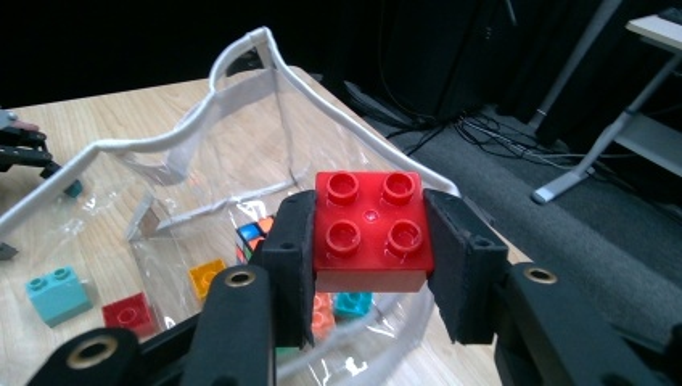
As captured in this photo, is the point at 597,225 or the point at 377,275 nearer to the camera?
the point at 377,275

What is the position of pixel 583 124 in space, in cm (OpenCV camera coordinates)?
(122.6, -34.7, 175.7)

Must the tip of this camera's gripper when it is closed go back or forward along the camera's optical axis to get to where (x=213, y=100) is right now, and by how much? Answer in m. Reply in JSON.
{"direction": "forward", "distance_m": 0.129}

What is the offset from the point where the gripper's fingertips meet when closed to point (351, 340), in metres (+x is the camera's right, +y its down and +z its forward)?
(0.001, 0.129, 0.210)

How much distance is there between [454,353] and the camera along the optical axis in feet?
1.089

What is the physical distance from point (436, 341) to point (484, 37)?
1.427 meters

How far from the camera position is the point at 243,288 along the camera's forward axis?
64 mm

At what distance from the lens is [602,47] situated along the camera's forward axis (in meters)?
1.526

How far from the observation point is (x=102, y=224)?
14.46 inches

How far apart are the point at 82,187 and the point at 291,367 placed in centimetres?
31.0

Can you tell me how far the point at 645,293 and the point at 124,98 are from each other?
1663 mm

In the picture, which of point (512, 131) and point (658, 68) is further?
point (512, 131)

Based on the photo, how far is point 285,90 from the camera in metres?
0.337

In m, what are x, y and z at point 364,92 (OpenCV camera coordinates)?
(0.115, -0.485, 1.686)

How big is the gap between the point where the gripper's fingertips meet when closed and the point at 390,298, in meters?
0.272

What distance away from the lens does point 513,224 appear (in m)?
1.382

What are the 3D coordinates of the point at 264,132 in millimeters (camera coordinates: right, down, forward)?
(-112, -89, 517)

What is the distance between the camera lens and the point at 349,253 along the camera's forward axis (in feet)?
0.295

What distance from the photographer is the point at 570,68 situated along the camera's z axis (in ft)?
5.802

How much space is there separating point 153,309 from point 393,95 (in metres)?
1.500

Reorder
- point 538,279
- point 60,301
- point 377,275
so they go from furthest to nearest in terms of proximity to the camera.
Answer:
point 60,301 > point 377,275 > point 538,279

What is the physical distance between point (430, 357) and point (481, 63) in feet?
5.058

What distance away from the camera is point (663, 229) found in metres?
1.519

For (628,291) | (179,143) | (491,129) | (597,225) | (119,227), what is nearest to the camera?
(179,143)

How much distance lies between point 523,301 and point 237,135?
0.485 metres

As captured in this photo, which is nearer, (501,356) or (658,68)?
(501,356)

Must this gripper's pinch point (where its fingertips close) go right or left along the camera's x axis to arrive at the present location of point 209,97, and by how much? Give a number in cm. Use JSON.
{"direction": "left", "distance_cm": 9.5}
